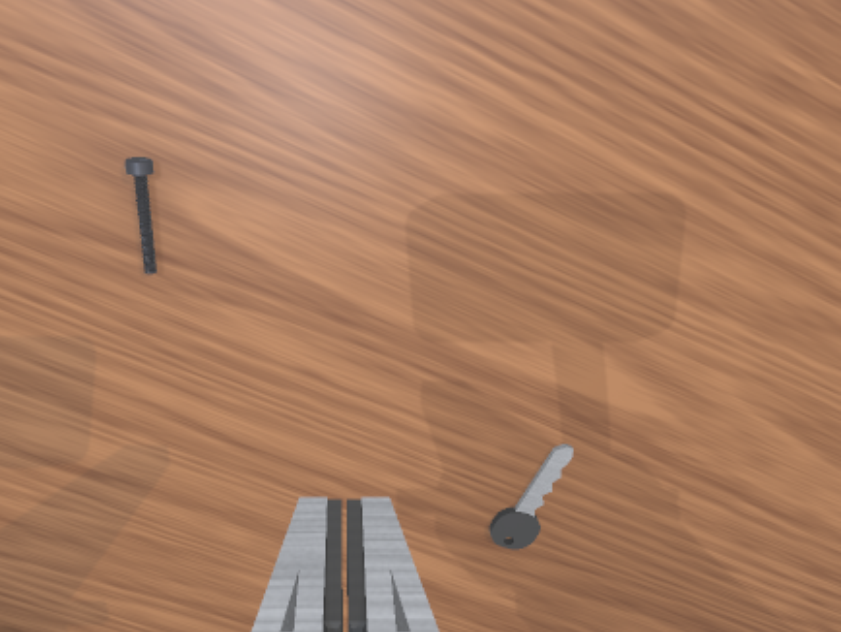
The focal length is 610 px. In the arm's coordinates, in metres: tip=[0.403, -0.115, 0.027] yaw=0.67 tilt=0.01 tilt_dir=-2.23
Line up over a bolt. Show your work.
Bolt: at (144, 210)
Spot straight below the gripper: (348, 276)
Gap right in the picture ~ -0.059 m
Gap up in the picture ~ 0.022 m
Picture right, in the arm's axes = (cos(yaw), sin(yaw)) = (cos(0.67), sin(0.67)) = (0.784, 0.621)
Picture up, in the arm's axes = (-sin(yaw), cos(yaw)) = (-0.621, 0.784)
Move = gap right * picture right + gap up * picture up = -0.059 * (0.784, 0.621) + 0.022 * (-0.621, 0.784) = (-0.060, -0.019) m
New position = tip + move = (0.403, -0.115) + (-0.060, -0.019) = (0.343, -0.134) m
Length of the move = sqrt((-0.060)**2 + (-0.019)**2) = 0.063 m
Lined up already (within 0.02 m)? 0.063 >= 0.02, so no
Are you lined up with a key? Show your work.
Key: at (524, 512)
Spot straight below the gripper: (348, 276)
Gap right in the picture ~ 0.066 m
Gap up in the picture ~ -0.093 m
Picture right, in the arm's axes = (cos(yaw), sin(yaw)) = (cos(0.67), sin(0.67)) = (0.784, 0.621)
Picture up, in the arm's axes = (-sin(yaw), cos(yaw)) = (-0.621, 0.784)
Move = gap right * picture right + gap up * picture up = 0.066 * (0.784, 0.621) + (-0.093) * (-0.621, 0.784) = (0.109, -0.032) m
New position = tip + move = (0.403, -0.115) + (0.109, -0.032) = (0.512, -0.147) m
Length of the move = sqrt(0.109**2 + (-0.032)**2) = 0.114 m
Lined up (within 0.02 m)? 0.114 >= 0.02, so no
